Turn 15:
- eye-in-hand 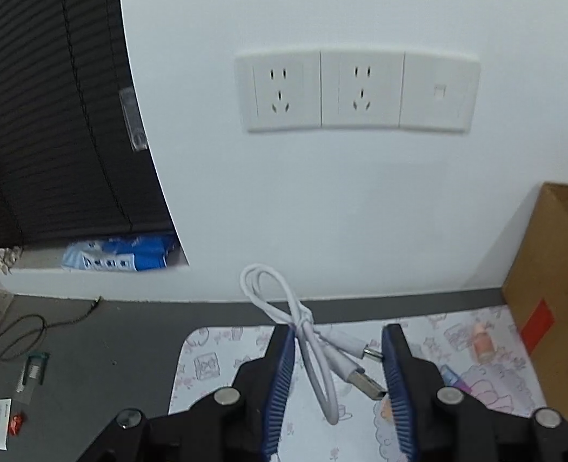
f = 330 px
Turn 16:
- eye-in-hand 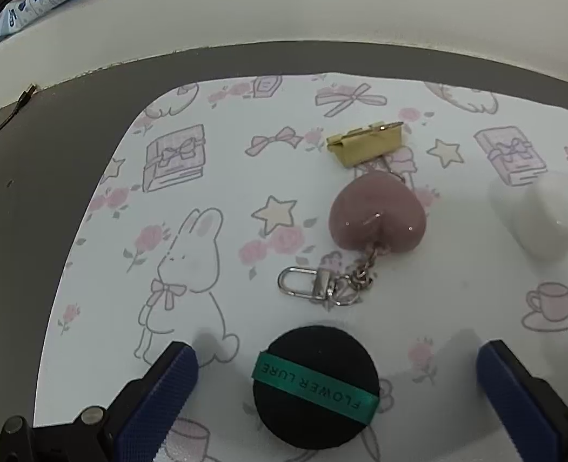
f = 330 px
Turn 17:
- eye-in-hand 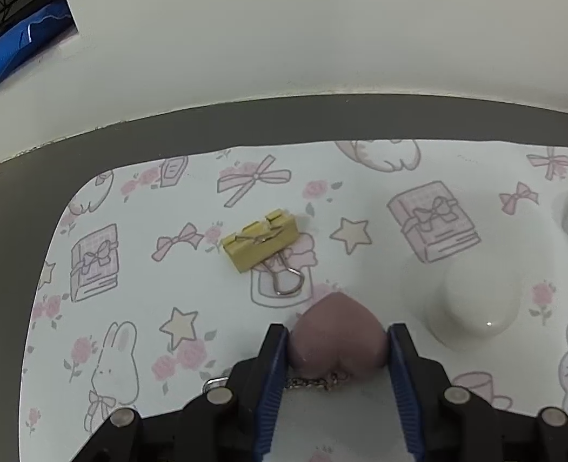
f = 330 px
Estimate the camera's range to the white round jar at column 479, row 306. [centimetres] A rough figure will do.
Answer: 10 centimetres
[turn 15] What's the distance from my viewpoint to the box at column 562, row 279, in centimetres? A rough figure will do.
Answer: 29 centimetres
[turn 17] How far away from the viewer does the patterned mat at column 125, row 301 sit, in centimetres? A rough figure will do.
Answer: 15 centimetres
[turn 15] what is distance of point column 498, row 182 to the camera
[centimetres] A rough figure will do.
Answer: 36 centimetres
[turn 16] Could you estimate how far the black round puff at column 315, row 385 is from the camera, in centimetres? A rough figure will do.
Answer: 9 centimetres
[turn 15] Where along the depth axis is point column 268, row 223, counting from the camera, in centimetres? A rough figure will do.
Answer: 43 centimetres
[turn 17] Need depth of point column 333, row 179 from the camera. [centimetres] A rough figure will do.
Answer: 17 centimetres
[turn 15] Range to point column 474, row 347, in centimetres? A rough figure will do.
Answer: 40 centimetres
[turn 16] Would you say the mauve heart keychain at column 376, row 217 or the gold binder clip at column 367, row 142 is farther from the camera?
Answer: The gold binder clip
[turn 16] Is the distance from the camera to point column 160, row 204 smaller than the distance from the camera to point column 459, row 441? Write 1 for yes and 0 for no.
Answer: 0
